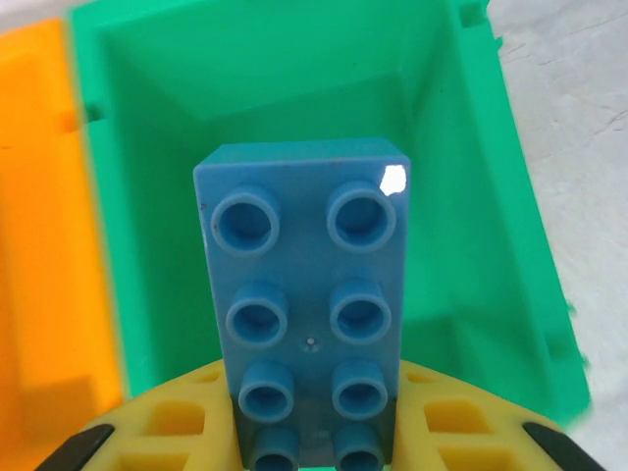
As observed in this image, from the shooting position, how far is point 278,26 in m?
0.13

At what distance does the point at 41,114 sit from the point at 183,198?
0.259 feet

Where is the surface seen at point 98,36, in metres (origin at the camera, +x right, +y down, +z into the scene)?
(-0.065, -0.061, 0.117)

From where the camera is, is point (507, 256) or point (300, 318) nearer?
point (300, 318)

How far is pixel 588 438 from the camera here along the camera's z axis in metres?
0.17

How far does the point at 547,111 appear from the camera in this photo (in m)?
0.17

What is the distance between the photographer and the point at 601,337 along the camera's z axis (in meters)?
0.17

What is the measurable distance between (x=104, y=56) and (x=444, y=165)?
0.390 ft

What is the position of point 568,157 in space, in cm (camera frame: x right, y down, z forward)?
(11.7, -3.6, 17.2)

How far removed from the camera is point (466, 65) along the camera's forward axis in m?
0.11

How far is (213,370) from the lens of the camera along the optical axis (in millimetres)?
80

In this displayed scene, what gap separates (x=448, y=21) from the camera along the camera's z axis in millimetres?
111

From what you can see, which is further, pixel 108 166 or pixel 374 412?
pixel 108 166

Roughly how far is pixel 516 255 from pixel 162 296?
0.10m

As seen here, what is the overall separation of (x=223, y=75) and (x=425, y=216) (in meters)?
0.10

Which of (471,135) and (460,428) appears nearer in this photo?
(460,428)

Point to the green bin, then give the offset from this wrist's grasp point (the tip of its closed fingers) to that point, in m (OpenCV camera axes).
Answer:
[471, 245], offset (0.054, -0.032, 0.038)

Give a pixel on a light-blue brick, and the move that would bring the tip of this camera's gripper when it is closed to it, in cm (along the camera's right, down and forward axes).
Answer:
(302, 294), offset (-0.3, -2.6, -3.1)

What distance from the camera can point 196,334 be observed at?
0.14 meters
